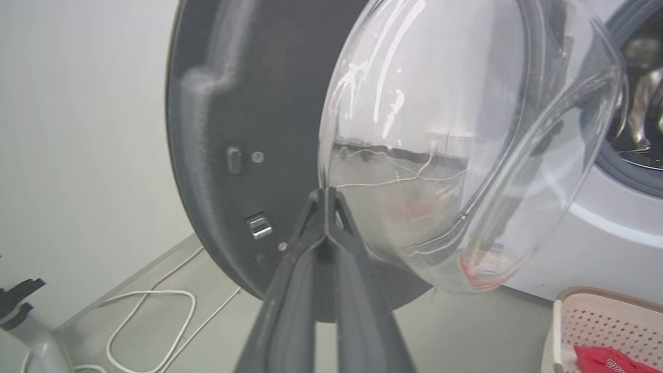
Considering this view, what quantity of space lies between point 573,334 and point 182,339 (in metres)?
0.846

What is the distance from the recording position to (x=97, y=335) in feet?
2.265

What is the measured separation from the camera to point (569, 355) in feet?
1.451

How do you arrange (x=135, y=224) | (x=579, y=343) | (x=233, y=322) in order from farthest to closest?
(x=135, y=224) > (x=233, y=322) > (x=579, y=343)

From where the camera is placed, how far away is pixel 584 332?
466 mm

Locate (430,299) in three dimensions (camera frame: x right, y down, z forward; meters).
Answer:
(0.239, 0.274, 0.636)

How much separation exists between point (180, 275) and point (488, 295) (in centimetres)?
88.6

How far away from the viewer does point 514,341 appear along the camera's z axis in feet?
1.723

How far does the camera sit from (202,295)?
0.751 m

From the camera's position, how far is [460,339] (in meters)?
0.551

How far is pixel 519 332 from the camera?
1.760 feet

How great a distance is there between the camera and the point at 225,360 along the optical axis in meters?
0.579

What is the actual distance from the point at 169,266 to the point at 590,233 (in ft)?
3.655

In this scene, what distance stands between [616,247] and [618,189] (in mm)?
105

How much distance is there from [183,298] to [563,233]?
93.2 cm

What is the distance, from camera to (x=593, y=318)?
0.451 m

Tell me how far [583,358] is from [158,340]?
0.901 metres

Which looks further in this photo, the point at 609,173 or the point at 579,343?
the point at 579,343

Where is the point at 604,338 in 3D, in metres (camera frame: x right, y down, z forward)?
(0.501, 0.280, 0.454)

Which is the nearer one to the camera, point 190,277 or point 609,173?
point 609,173

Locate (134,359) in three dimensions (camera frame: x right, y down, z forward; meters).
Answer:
(-0.474, 0.417, 0.615)

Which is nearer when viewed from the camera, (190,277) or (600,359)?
(600,359)

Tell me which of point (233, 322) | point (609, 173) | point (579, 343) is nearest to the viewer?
point (609, 173)
